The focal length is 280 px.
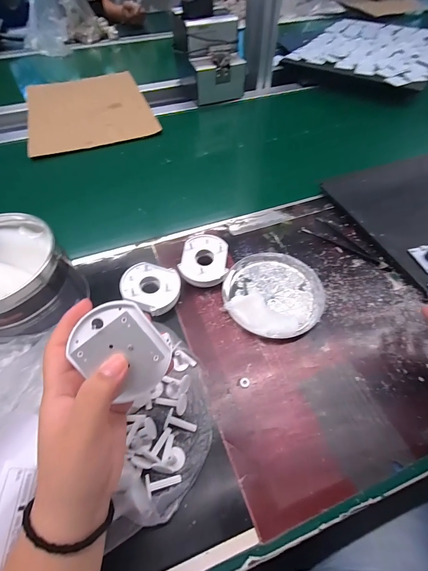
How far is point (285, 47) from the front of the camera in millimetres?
884

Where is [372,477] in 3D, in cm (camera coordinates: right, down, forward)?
(15.0, 18.2, 26.9)

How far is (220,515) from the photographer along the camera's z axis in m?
0.254

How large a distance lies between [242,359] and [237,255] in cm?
16.2

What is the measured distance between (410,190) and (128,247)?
49.9 centimetres

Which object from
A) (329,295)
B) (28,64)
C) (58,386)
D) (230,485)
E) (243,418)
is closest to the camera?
(58,386)

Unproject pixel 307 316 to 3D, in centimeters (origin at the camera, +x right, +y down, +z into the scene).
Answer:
(11.9, 3.9, 36.3)

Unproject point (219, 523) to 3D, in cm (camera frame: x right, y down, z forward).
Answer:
(0.5, 21.0, 25.1)

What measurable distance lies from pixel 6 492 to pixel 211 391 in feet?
0.605

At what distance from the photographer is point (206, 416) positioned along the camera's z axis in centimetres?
29.9

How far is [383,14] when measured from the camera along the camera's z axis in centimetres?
121.6

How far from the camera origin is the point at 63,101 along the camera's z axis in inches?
28.74

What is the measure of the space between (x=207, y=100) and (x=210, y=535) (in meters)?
0.809

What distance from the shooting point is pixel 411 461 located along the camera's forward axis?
27.4cm

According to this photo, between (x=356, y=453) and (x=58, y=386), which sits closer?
(x=58, y=386)

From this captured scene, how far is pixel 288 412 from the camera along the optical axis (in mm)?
301

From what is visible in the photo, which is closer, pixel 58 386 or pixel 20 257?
pixel 58 386

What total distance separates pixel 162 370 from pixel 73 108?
2.557 feet

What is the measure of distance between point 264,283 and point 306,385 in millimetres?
142

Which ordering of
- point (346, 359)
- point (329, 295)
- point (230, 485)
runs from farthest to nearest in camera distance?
point (329, 295), point (346, 359), point (230, 485)

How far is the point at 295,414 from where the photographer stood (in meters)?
0.300

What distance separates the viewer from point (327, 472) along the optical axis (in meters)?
0.271

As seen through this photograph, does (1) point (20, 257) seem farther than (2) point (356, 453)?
Yes
